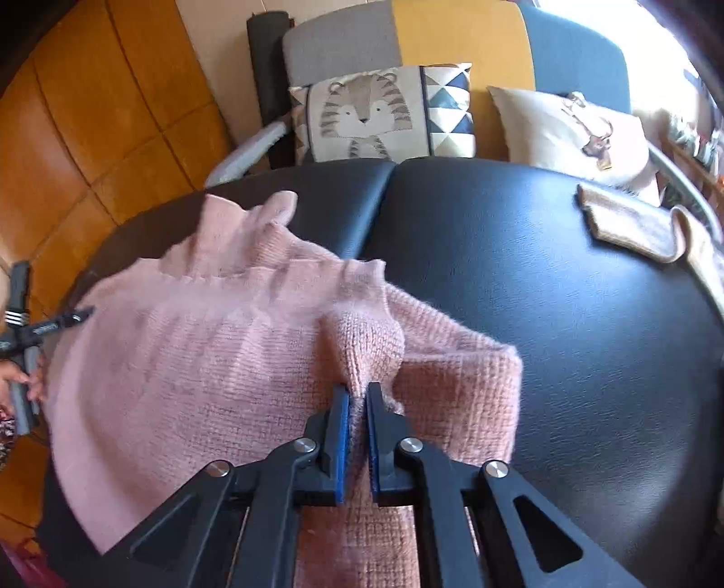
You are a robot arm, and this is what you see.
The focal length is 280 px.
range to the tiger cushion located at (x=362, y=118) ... 22.9 inches
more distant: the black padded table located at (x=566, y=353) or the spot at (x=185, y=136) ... the spot at (x=185, y=136)
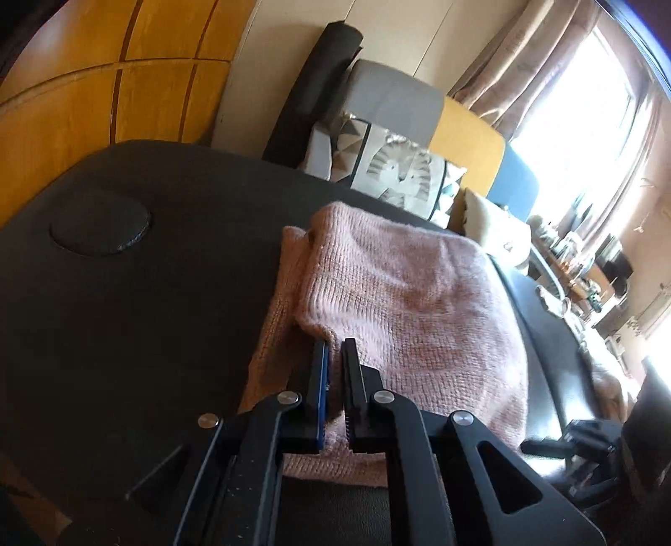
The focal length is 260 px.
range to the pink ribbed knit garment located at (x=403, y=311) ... 6.8 inches
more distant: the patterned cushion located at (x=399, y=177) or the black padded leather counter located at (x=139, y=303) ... the patterned cushion
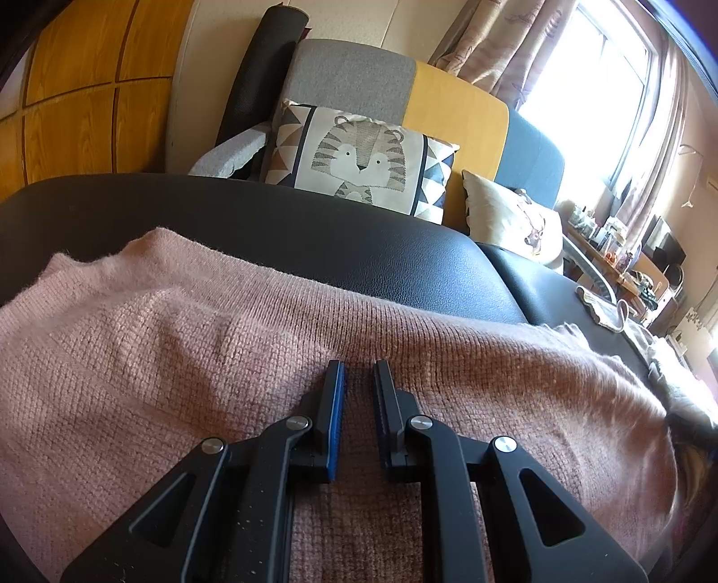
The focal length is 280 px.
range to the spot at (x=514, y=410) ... 4.6 inches
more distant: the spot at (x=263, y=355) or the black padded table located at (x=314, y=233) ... the black padded table located at (x=314, y=233)
